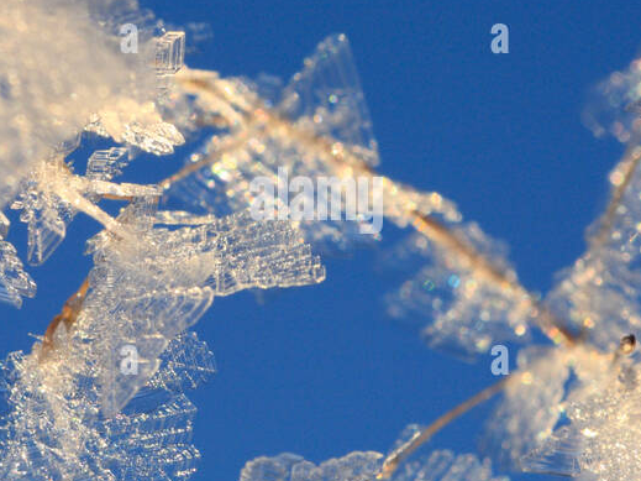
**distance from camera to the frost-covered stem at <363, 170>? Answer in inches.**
3.1 inches

